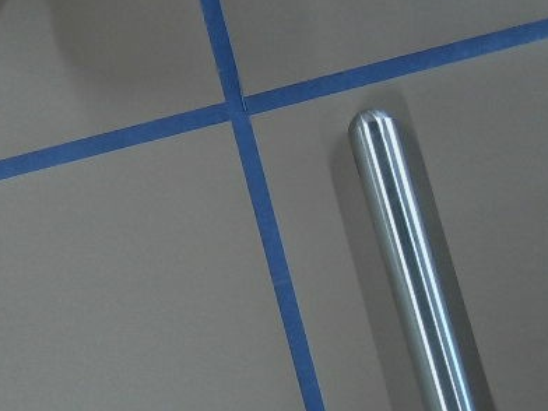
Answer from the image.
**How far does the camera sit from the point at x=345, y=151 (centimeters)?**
33.9cm.

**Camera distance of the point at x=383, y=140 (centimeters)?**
32.4cm.

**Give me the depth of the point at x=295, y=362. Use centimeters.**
33.9cm.

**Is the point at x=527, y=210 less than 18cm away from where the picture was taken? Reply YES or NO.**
NO.

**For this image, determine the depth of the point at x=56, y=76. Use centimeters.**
33.8cm.

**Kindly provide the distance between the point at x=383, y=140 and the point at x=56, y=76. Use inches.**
6.7in.

